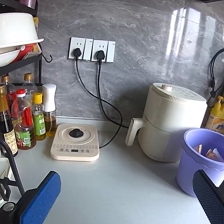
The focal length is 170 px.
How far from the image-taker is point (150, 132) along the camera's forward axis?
22.51 inches

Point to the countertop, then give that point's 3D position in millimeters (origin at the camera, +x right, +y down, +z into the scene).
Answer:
(115, 196), at (7, 234, 424)

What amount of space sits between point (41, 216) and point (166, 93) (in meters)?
0.50

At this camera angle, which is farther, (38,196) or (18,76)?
(18,76)

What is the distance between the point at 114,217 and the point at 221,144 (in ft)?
1.37

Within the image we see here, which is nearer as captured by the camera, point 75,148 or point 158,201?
point 158,201

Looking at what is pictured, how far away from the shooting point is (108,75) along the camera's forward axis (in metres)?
0.67

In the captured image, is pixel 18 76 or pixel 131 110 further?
pixel 131 110

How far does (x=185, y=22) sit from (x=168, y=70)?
0.23 m

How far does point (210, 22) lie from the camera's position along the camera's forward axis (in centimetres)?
59.8

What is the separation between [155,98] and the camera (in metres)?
0.55

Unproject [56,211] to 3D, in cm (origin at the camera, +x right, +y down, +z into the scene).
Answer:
(-14.5, 24.6, 34.8)

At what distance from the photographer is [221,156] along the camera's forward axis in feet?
1.52

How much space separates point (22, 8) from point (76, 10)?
0.22m

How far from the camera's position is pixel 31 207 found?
0.227 ft

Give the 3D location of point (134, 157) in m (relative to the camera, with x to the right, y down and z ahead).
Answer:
(0.083, 0.168, 0.601)

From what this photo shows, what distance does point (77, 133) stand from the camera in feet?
2.09

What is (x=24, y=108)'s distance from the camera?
50.6 centimetres
